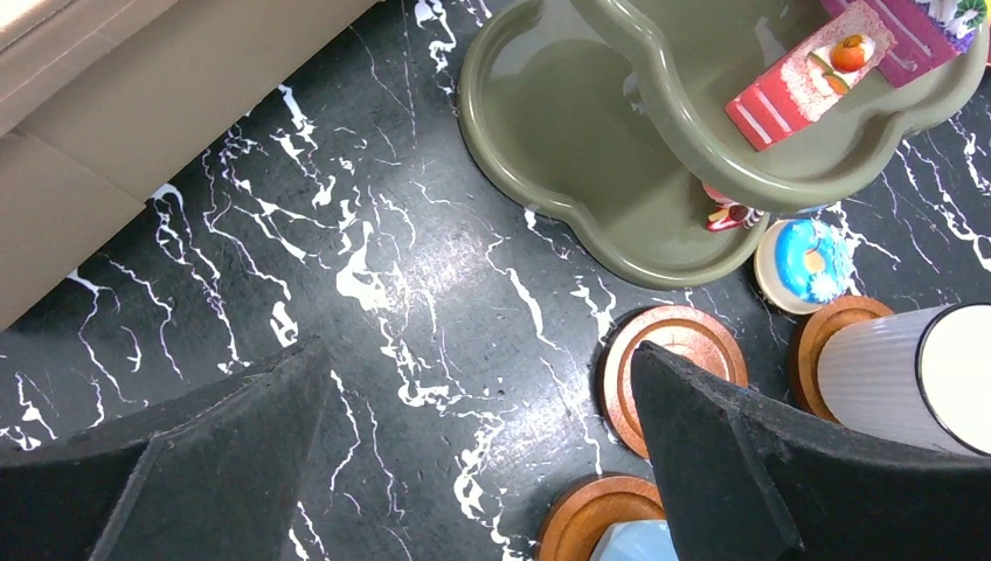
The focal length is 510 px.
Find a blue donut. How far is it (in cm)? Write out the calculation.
Pixel: (806, 239)
Endpoints: (775, 248), (850, 275)
Span in pixels = sqrt((850 - 775)^2 + (275 - 248)^2) = 80 px
Actual span ≈ 5.7 cm
Depth = focal length * actual span / span in pixels = 510 * 5.7 / 80 = 36.3 cm
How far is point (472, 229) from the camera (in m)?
0.342
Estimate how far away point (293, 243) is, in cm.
31.8
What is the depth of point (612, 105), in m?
0.371
